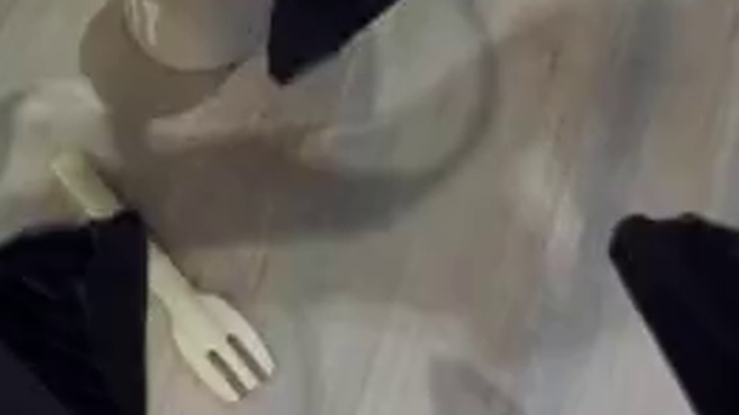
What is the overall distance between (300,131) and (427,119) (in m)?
0.049

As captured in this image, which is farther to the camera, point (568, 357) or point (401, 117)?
point (401, 117)

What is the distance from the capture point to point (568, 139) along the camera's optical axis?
417 millimetres

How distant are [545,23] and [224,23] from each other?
13.7 centimetres

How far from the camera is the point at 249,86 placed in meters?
0.402

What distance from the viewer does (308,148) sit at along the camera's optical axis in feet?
1.301

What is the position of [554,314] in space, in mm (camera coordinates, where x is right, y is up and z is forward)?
(63, -38, 388)

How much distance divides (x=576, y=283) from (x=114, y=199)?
0.170 meters

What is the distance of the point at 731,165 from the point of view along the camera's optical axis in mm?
424

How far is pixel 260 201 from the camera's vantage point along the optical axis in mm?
385

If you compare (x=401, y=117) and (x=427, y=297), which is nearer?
(x=427, y=297)

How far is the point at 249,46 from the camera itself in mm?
402

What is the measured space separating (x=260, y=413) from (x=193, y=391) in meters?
0.024

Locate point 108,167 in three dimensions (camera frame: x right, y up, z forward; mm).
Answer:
(-98, 15, 379)

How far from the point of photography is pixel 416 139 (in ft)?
1.332

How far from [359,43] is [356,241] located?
0.085 m

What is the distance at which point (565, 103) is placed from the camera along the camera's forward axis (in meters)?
0.423

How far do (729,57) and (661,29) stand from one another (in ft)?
0.090

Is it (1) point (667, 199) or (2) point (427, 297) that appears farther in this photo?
(1) point (667, 199)

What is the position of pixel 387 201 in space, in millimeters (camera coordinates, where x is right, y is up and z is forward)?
(6, 2, 394)

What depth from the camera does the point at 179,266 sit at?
370 mm
